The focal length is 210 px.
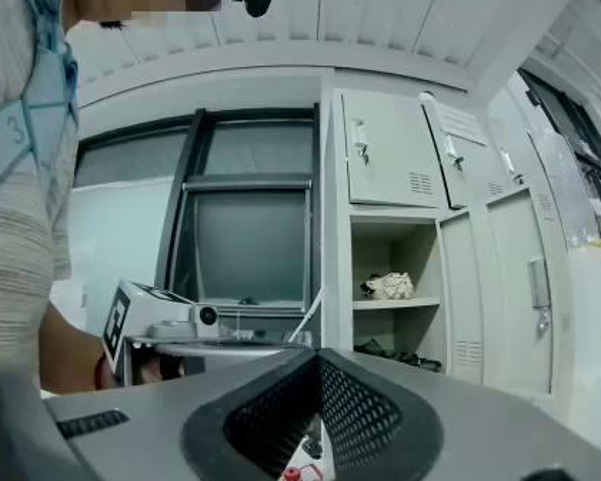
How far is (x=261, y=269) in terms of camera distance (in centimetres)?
136.3

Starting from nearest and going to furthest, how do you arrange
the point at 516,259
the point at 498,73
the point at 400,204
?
the point at 516,259 < the point at 400,204 < the point at 498,73

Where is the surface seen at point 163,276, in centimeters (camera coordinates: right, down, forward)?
(-87.1, 22.5, 126.2)

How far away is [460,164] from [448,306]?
0.420m

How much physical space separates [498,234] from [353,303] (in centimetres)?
37.6

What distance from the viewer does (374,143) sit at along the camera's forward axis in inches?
22.46

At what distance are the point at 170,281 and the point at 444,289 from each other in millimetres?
1468

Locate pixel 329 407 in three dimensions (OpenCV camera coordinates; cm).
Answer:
(1.1, 7.7, 8.4)

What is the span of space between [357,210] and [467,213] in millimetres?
278

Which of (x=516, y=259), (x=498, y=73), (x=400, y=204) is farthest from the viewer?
(x=498, y=73)

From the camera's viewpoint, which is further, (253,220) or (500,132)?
(253,220)

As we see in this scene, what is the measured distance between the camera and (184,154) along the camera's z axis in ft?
5.000

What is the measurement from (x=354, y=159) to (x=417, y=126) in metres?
0.296

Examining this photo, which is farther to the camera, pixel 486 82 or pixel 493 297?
pixel 486 82

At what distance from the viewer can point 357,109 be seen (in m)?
0.615

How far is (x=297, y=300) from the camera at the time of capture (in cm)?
130.1

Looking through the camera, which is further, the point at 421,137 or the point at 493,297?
the point at 421,137

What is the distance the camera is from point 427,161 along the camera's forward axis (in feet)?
1.841

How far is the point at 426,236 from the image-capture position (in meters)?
0.597

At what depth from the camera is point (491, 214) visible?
0.373 m

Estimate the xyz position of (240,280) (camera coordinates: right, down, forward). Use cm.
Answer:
(-38.3, 25.3, 135.1)

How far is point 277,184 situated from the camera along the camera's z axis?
4.785ft

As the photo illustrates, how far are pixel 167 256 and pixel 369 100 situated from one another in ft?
4.595
